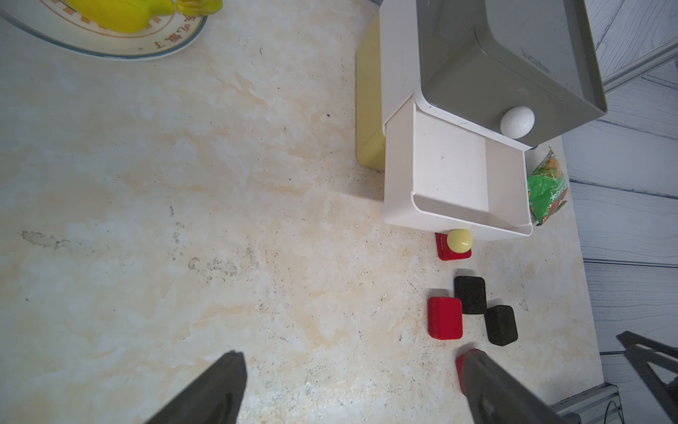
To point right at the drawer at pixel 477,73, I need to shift 11 cm to the right and 10 cm up.
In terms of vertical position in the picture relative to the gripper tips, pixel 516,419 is further down.
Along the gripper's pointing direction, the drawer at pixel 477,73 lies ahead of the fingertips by 17 cm.
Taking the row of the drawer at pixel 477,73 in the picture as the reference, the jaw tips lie below it.
